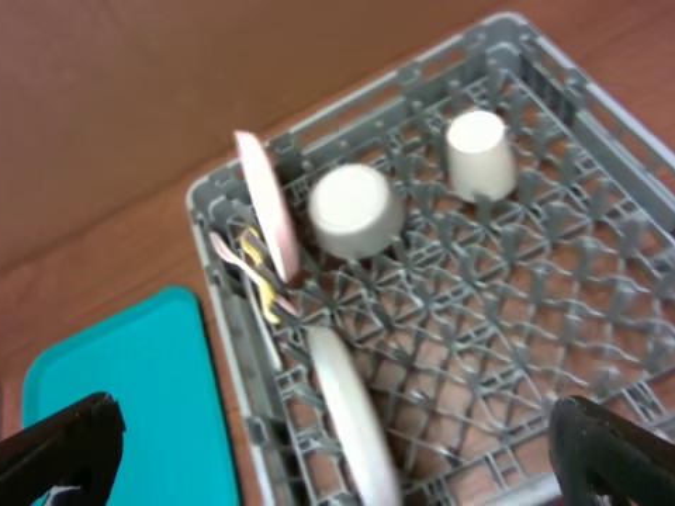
Please report the distance between the lens and point (391, 210). Give it in mm. Use a full sentence. Answer: The distance between the lens and point (391, 210) is 523 mm.
how far away is point (76, 342) from the camera in this shot
Give it in mm. Use a full sentence. Answer: Seen from the camera, point (76, 342) lies at a depth of 685 mm.
depth of the rack located at (564, 281)
Give it in mm. Use a full sentence. Answer: From where the picture was taken, the rack located at (564, 281) is about 494 mm away.
How distant is the rack located at (564, 281) from point (161, 224)? Give it in mm. Use a full sentence. Answer: A straight line from point (161, 224) to the rack located at (564, 281) would be 599 mm long.
I'd like the distance from the camera to point (466, 215). Give it in mm. Use a full sentence. Answer: Point (466, 215) sits 565 mm from the camera.
How far back from the lens is point (464, 262)? Give it in mm. Use a full sentence. Answer: The estimated depth of point (464, 262) from the camera is 531 mm.
point (138, 125) further than 1400 mm from cam
Reply YES or NO. Answer: NO
